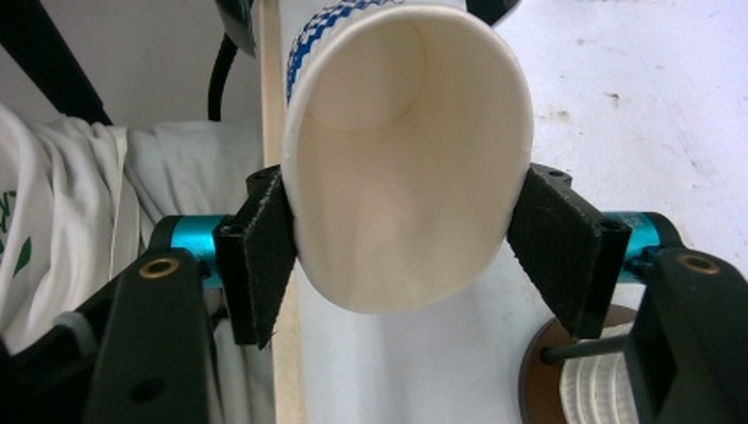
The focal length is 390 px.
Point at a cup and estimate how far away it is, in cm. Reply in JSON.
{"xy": [408, 128], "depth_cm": 16.7}
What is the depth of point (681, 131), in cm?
29.3
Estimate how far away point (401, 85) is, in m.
0.162
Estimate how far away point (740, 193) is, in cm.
27.3
